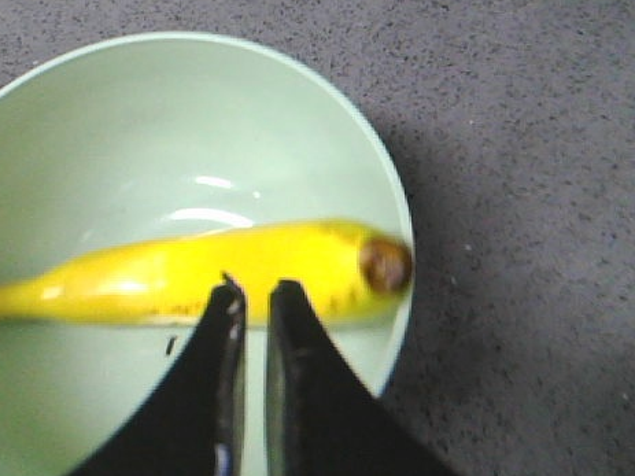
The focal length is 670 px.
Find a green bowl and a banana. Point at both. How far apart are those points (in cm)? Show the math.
Green bowl: pixel (157, 135), depth ≈ 32.3 cm
Banana: pixel (353, 269), depth ≈ 20.6 cm
Difference across the image ≈ 8.7 cm
Depth difference = 32.3 - 20.6 = 11.7 cm
Total distance = √(difference across the image² + depth difference²) = √(8.7² + 11.7²) = 14.6 cm
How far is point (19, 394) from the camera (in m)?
0.278
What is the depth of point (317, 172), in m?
0.286
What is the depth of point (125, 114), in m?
0.313
